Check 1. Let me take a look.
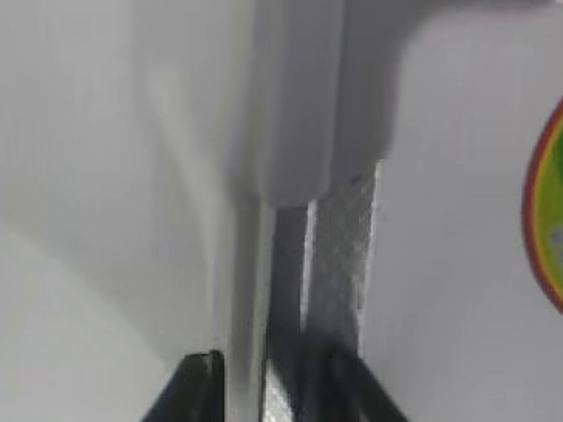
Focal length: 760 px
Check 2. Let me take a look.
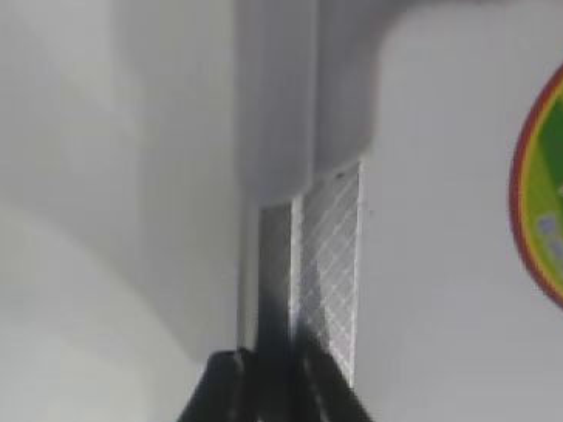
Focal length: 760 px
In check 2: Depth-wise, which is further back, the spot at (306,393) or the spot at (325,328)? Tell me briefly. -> The spot at (325,328).
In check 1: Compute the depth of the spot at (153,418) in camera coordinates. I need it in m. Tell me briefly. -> Looks like 0.094 meters.
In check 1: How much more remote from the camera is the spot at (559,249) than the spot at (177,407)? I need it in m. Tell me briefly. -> 0.029 meters more distance.
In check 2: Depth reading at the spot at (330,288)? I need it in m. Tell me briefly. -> Approximately 0.123 meters.
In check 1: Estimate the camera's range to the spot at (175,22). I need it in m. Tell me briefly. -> 0.110 meters from the camera.
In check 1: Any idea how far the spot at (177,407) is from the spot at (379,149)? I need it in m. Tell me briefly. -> Looks like 0.048 meters.
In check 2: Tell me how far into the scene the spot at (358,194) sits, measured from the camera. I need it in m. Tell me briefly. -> I'd say 0.119 meters.
